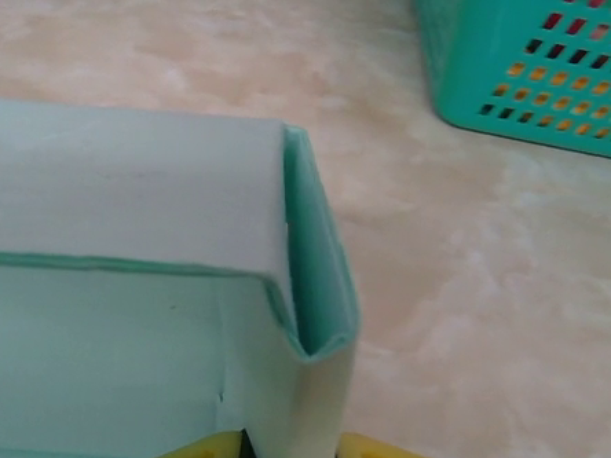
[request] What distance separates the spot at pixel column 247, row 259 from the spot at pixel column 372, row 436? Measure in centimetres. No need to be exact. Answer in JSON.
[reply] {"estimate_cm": 13}
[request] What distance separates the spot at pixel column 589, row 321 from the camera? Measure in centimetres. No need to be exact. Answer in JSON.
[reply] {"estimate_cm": 22}
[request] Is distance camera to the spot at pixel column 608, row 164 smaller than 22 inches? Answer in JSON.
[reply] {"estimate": true}
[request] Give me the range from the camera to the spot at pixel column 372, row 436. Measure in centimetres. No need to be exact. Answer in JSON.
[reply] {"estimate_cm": 17}
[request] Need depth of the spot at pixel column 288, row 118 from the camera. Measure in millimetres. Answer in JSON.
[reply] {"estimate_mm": 268}
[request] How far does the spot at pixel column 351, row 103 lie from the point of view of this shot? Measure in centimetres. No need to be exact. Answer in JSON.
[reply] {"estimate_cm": 29}
